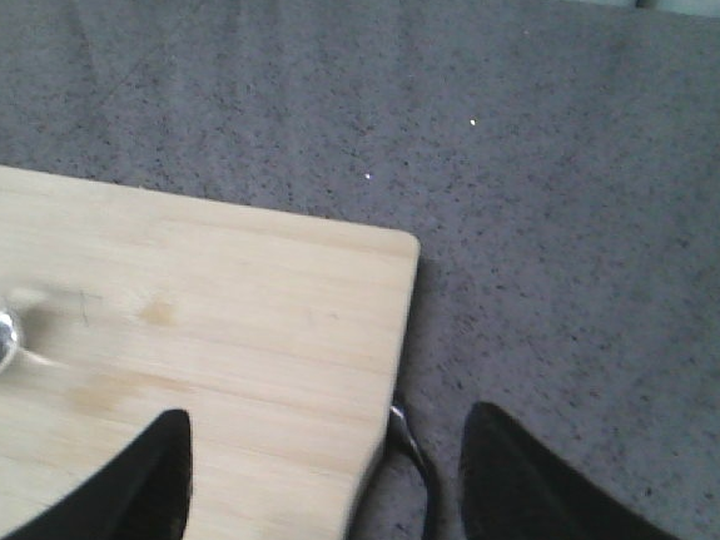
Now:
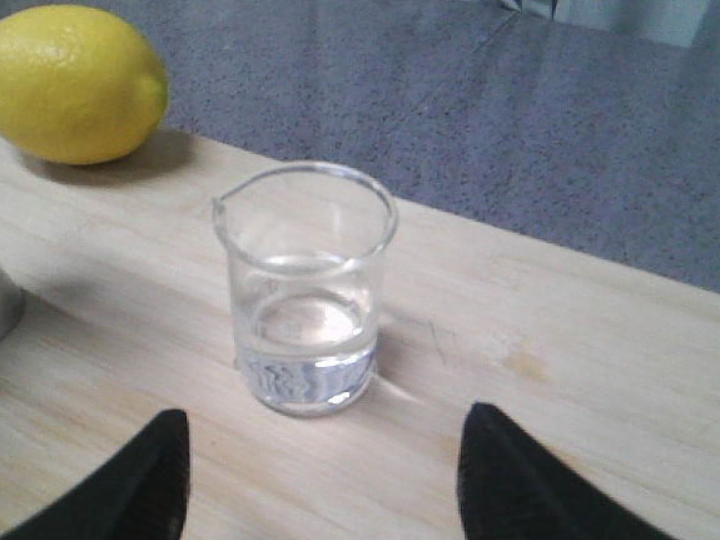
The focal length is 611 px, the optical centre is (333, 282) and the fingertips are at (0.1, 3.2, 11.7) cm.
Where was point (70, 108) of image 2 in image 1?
out of view
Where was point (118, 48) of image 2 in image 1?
out of view
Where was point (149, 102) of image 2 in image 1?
out of view
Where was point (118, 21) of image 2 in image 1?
out of view
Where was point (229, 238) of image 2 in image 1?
out of view
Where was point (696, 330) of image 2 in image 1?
[308, 256]
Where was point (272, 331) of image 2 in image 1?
out of view
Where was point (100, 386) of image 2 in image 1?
out of view
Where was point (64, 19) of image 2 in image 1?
out of view
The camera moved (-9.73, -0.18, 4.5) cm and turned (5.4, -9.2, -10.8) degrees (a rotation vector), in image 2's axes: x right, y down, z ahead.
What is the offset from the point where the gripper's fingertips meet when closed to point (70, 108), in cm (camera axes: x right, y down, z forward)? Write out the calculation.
In image 1: out of view, so can't triangulate
Depth ≈ 24.8 cm
Right of the camera = (x - centre x) × depth / focal length = (70 - 333) × 24.8 / 611 = -10.7 cm
Down from the camera = (y - centre y) × depth / focal length = (108 - 282) × 24.8 / 611 = -7.1 cm
From the fingertips = (right, down, depth) - fingertips = (-10.7, -7.1, 24.8) - (0.1, 3.2, 11.7) = (-10.8, -10.3, 13.1) cm
Would closing now pinch that exact spot? no
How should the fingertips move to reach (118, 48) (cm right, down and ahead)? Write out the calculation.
In image 1: out of view, so can't triangulate
Depth ≈ 25.1 cm
Right of the camera ≈ -8.7 cm
Down from the camera ≈ -9.5 cm
From the fingertips = (right, down, depth) - fingertips = (-8.7, -9.5, 25.1) - (0.1, 3.2, 11.7) = (-8.8, -12.7, 13.4) cm
Would closing now pinch that exact spot? no
